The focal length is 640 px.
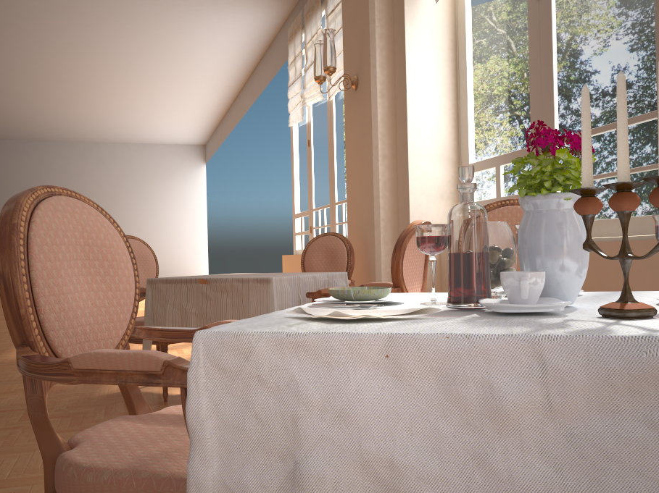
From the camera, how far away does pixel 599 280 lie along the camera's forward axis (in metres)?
2.67

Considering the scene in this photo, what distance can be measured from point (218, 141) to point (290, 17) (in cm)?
726

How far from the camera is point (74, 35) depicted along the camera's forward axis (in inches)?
359

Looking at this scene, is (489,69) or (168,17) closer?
(489,69)

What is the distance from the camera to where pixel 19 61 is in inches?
402

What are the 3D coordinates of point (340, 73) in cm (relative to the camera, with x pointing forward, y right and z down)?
(617, 10, -165)

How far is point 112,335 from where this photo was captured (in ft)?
4.53

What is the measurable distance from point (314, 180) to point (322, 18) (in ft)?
5.69

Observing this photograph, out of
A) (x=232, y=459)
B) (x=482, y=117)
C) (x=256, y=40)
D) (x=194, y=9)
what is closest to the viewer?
(x=232, y=459)

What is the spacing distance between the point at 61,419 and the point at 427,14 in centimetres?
314

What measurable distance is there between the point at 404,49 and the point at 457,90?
1.40 ft

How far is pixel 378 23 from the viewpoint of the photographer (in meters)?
4.14

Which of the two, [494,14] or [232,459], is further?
[494,14]

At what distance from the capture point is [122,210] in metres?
17.4

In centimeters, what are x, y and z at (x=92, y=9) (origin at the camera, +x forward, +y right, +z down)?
(821, -302, -303)

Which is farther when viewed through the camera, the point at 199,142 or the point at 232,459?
the point at 199,142

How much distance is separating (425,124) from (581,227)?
3128mm

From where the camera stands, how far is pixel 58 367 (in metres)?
1.04

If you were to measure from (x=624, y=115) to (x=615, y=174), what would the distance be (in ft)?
6.98

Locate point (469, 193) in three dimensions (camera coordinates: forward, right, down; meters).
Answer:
(1.00, 0.22, -0.08)

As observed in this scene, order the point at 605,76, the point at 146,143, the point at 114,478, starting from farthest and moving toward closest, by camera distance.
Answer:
the point at 146,143 → the point at 605,76 → the point at 114,478

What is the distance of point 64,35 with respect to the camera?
914cm

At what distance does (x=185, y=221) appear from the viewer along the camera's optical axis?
17.9 meters
